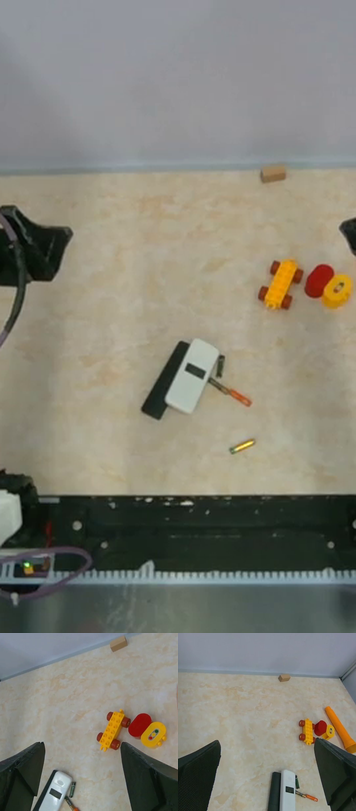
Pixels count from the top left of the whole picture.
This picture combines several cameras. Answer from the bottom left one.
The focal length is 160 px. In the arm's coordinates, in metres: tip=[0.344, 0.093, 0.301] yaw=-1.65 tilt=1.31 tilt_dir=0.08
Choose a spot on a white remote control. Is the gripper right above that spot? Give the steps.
White remote control: pixel (62, 781)
Spot straight below the gripper: (145, 772)
Gap right in the picture ≈ -0.230 m
Gap up in the picture ≈ -0.015 m
Picture right, in the arm's axes = (cos(yaw), sin(yaw)) = (cos(-1.65), sin(-1.65)) = (-0.079, -0.997)
Picture up, in the arm's axes = (-sin(yaw), cos(yaw)) = (0.997, -0.079)
Move = gap right × picture right + gap up × picture up = -0.230 × (-0.079, -0.997) + (-0.015) × (0.997, -0.079) = (0.003, 0.230) m
Goal = tip + move = (0.344, 0.093) + (0.003, 0.230) = (0.347, 0.323) m
Length of the move = √(0.003² + 0.230²) = 0.230 m
Lined up (within 0.02 m)? 0.230 ≥ 0.02, so no
